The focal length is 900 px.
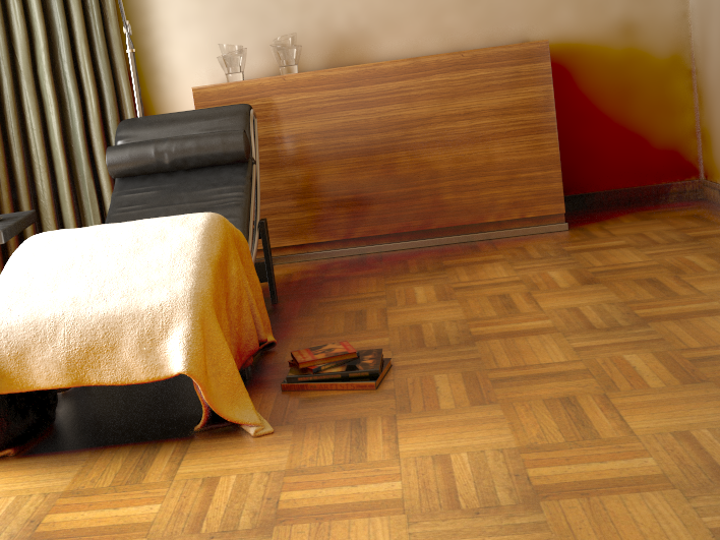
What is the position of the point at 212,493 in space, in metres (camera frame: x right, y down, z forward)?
(-0.32, 0.49, 1.99)

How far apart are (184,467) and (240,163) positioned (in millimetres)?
1667

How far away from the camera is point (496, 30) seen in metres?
4.52

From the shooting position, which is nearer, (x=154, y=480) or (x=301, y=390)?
(x=154, y=480)

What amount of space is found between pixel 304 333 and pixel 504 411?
3.40 ft

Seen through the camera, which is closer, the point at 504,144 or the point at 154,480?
the point at 154,480

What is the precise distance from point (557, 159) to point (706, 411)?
226cm

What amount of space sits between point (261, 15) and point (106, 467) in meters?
2.92

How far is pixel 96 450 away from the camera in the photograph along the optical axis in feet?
7.59

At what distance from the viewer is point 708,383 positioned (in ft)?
7.50

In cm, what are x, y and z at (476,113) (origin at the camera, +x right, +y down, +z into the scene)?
(54, -73, 418)

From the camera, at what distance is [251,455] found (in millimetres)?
2173

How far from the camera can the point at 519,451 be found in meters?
2.04

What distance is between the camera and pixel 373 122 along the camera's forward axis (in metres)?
4.19

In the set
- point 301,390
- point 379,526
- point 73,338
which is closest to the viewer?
point 379,526

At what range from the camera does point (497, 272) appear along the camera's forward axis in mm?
3666

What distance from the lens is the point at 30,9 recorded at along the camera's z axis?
4.04 metres

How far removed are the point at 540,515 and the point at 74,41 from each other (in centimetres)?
335

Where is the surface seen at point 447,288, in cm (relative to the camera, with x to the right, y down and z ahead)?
(34, 7, 350)

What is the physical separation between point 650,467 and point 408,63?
2635mm

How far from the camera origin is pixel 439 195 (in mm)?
4262

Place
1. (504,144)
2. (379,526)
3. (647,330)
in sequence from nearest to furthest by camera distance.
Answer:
(379,526) → (647,330) → (504,144)
